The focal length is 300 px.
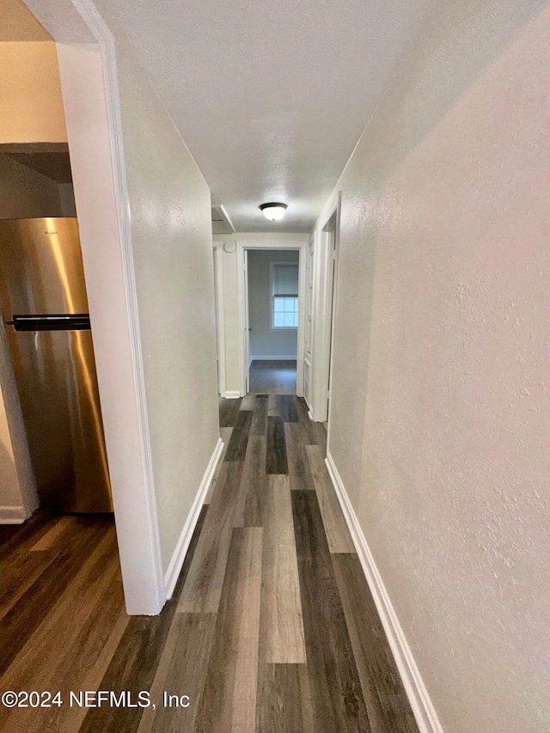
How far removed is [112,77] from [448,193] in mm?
1088

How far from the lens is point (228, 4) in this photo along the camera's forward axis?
2.93ft

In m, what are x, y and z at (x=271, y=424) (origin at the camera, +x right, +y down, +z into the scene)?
(-0.04, 0.67, 3.45)

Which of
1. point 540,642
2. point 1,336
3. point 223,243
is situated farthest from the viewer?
point 223,243

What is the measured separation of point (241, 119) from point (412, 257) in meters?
1.15

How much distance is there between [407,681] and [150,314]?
1.68 metres

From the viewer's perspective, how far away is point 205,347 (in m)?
2.28

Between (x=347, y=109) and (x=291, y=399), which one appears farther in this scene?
(x=291, y=399)

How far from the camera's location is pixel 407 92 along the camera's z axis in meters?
1.08

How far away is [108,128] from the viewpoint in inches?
36.4

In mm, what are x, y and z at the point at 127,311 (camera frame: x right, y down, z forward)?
(-518, -193, 1041)

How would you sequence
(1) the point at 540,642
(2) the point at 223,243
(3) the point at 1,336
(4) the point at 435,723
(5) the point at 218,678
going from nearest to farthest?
(1) the point at 540,642, (4) the point at 435,723, (5) the point at 218,678, (3) the point at 1,336, (2) the point at 223,243

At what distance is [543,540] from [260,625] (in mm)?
1204

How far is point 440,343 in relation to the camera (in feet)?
2.94

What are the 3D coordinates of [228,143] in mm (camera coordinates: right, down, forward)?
(-270, -1282, 1706)

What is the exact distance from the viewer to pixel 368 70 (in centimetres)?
117

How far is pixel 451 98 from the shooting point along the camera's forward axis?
2.72ft

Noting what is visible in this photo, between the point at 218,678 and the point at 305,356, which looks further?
the point at 305,356

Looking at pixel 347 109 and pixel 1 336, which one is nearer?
pixel 347 109

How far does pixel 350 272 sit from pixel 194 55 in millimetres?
1241

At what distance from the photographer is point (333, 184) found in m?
2.31

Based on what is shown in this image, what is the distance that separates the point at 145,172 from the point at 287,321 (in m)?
5.84

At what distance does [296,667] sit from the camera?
3.73 ft
